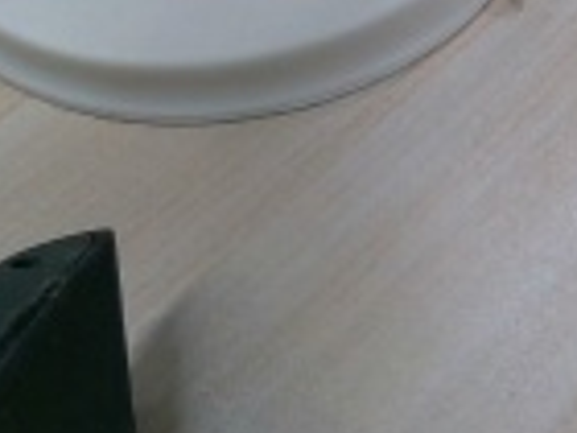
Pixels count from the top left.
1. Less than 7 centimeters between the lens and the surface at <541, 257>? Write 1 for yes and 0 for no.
0
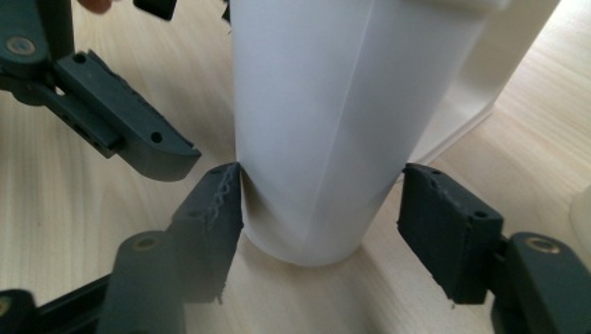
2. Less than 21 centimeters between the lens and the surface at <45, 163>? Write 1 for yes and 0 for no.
1
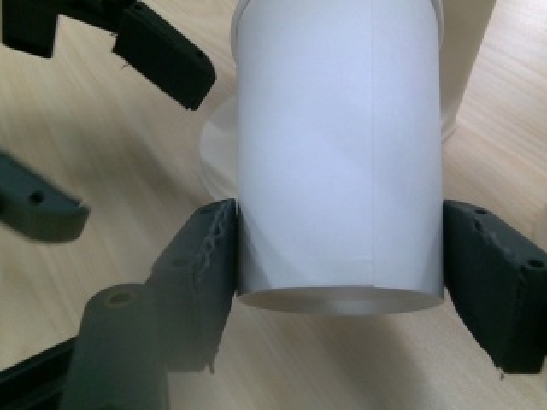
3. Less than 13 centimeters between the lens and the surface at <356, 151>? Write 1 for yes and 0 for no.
1
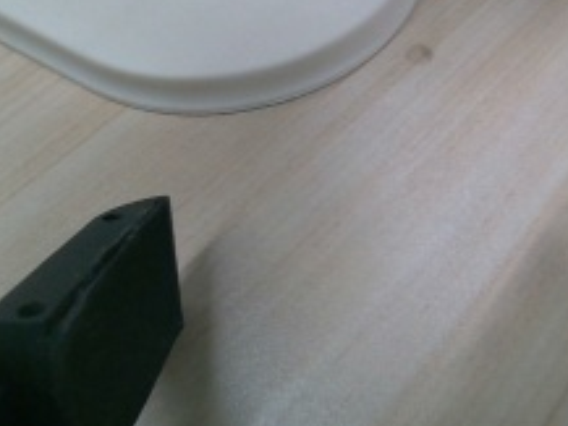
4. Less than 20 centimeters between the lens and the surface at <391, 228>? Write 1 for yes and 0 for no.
1
